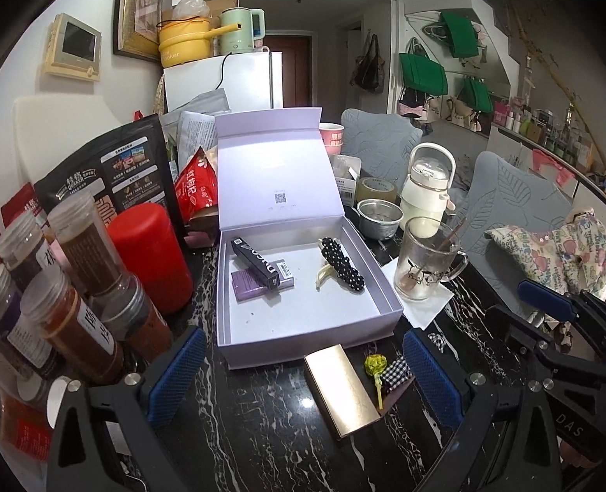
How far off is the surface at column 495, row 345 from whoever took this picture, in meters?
About 0.261 m.
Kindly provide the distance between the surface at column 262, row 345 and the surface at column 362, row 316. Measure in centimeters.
About 15.4 cm.
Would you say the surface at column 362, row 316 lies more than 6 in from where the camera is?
Yes.
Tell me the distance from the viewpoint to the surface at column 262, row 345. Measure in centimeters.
About 23.9 cm.
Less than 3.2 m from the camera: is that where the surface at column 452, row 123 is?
Yes.
